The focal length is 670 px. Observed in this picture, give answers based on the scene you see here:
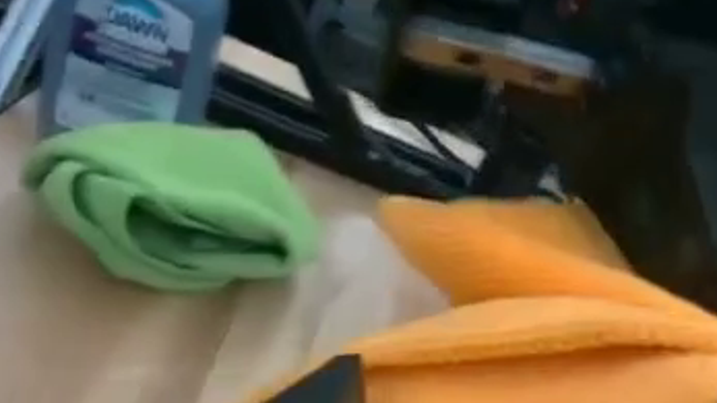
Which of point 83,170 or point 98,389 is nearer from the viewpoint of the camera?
point 98,389

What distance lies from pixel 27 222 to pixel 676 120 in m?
0.345

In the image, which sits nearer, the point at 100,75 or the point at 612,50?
the point at 612,50

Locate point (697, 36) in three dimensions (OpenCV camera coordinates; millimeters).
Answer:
(82, -40, 158)

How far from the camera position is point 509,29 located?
0.559ft

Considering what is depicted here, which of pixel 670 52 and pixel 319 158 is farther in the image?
pixel 319 158

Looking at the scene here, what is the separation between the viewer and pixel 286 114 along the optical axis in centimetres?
57.3

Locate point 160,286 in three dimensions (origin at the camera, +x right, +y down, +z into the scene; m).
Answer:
(-0.104, 0.046, 0.368)

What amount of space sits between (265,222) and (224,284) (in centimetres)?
5.0

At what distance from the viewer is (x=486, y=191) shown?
571 millimetres

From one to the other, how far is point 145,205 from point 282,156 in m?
0.211

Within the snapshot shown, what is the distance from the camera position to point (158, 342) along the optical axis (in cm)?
34.5

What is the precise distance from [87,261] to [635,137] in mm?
306

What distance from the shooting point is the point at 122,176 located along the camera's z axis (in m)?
0.348

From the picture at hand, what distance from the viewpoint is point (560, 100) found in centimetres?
17.5

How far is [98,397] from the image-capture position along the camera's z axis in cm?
30.7

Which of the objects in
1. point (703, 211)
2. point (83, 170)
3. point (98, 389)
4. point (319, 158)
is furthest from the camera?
point (319, 158)

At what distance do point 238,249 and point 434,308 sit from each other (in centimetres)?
15.2

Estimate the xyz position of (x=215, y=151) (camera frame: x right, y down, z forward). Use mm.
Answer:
(-79, -27, 399)

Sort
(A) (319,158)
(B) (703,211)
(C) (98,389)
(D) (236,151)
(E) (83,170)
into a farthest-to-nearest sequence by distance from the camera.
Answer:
(A) (319,158), (D) (236,151), (E) (83,170), (C) (98,389), (B) (703,211)

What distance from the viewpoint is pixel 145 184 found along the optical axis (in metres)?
0.348

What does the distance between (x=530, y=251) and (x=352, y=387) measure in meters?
0.056

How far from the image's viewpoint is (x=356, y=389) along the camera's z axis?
0.095 meters
